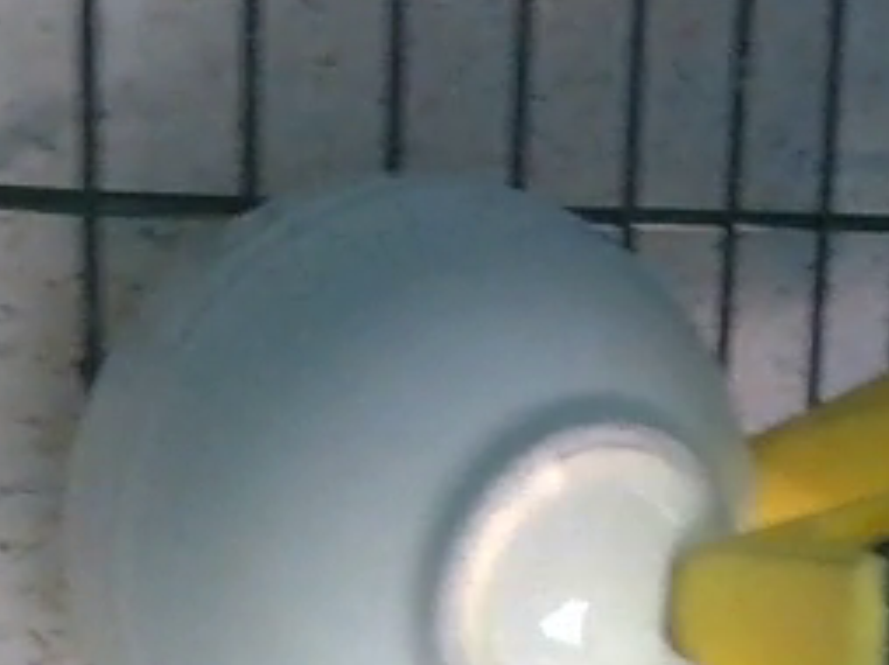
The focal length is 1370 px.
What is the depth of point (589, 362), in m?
0.192
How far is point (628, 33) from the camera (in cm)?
28.5
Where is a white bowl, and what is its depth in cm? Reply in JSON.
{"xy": [400, 456], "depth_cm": 17.8}
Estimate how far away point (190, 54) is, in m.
0.236
